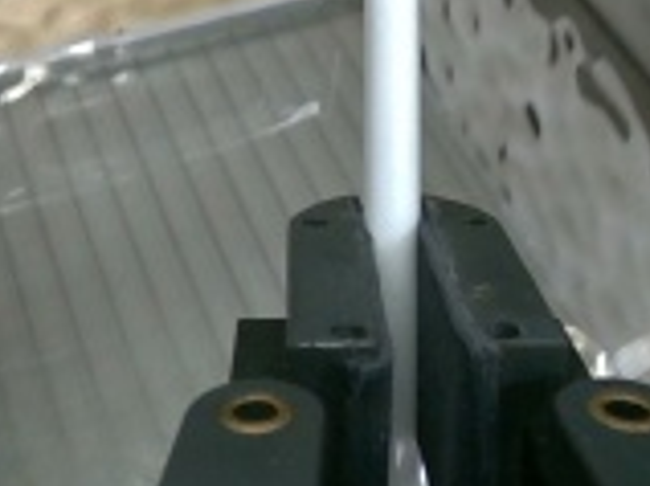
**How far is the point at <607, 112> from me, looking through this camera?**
about 19.3 centimetres

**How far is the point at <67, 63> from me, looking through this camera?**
about 26.4 centimetres

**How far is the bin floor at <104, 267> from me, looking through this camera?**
about 22.9 centimetres

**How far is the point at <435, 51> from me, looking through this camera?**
about 25.9 centimetres

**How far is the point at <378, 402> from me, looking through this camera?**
about 7.6 centimetres

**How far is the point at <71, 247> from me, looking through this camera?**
about 23.1 centimetres

